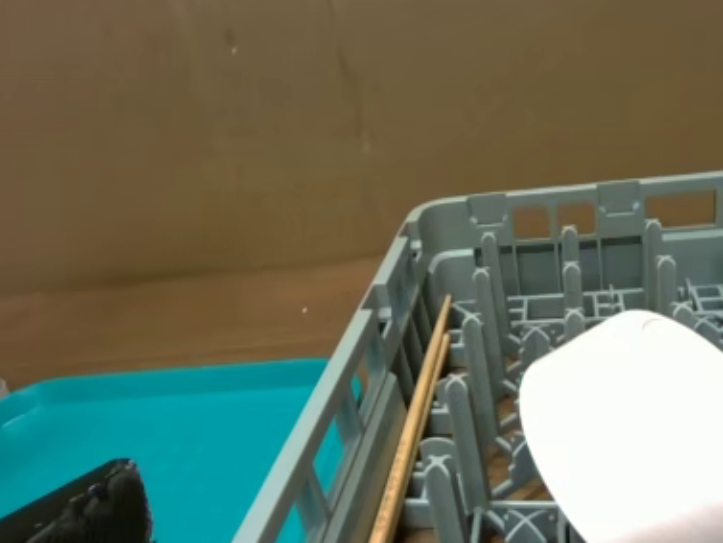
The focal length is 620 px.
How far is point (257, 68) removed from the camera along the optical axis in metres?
0.59

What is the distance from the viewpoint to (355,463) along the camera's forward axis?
288 mm

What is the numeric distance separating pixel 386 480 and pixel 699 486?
0.539ft

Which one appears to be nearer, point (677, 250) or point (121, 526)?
point (121, 526)

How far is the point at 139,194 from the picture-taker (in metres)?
0.68

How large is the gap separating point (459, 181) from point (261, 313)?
0.731ft

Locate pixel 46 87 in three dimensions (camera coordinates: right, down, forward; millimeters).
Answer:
(-303, -180, 646)

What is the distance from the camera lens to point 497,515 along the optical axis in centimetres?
29.3

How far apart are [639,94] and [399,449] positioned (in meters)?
0.38

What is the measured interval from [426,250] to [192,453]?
0.676ft

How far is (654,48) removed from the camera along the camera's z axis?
49.8cm

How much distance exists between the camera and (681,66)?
0.50 metres

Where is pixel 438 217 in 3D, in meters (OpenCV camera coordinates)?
(0.057, -0.039, 0.451)

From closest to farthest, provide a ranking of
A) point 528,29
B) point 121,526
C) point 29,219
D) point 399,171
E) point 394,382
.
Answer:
point 121,526
point 394,382
point 528,29
point 399,171
point 29,219

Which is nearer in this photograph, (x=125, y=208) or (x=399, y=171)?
(x=399, y=171)

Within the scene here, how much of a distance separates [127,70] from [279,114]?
15.0 centimetres

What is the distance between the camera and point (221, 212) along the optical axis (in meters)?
0.67

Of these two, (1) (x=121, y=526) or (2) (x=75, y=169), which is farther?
(2) (x=75, y=169)

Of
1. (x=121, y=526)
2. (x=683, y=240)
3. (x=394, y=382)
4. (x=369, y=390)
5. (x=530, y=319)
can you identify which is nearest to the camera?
(x=121, y=526)

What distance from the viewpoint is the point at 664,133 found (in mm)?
526

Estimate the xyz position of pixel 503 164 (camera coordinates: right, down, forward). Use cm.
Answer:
(13.5, -10.1, 57.4)

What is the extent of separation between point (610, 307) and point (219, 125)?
405mm

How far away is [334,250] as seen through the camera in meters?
0.66
